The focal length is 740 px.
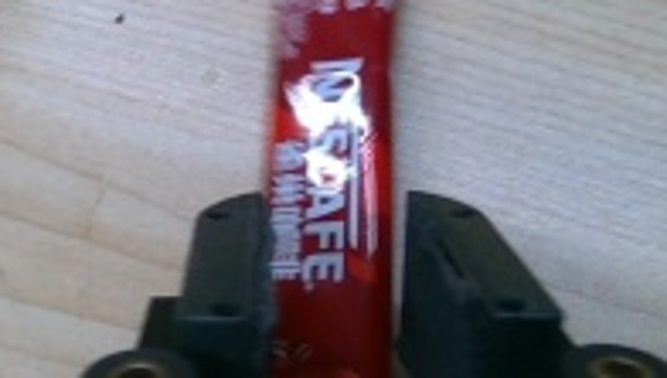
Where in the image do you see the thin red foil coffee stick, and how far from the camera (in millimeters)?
(331, 216), 99 millimeters

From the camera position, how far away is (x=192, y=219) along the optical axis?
0.130 meters

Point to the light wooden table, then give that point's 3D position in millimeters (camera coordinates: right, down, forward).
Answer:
[655,49], at (58, -25, 139)

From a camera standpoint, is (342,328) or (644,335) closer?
(342,328)

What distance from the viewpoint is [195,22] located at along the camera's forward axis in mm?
145

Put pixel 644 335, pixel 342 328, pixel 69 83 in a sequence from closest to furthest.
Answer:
pixel 342 328 < pixel 644 335 < pixel 69 83

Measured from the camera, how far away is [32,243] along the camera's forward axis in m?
0.129

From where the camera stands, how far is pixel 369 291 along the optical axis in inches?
3.68

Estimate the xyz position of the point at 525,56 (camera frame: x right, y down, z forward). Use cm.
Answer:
(3.5, -2.4, 13.9)

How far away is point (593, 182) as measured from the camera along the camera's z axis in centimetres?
13.0

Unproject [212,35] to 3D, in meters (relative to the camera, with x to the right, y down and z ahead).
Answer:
(-0.024, -0.030, 0.143)

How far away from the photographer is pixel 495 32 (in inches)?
5.56

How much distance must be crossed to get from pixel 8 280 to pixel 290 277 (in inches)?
2.40

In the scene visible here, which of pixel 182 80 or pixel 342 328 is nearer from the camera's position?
pixel 342 328

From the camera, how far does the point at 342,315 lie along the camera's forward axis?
91 millimetres

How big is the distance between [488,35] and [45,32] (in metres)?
0.087

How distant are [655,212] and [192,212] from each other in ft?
0.258

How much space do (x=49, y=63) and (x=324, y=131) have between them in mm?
59

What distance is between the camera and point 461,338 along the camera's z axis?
0.250 feet
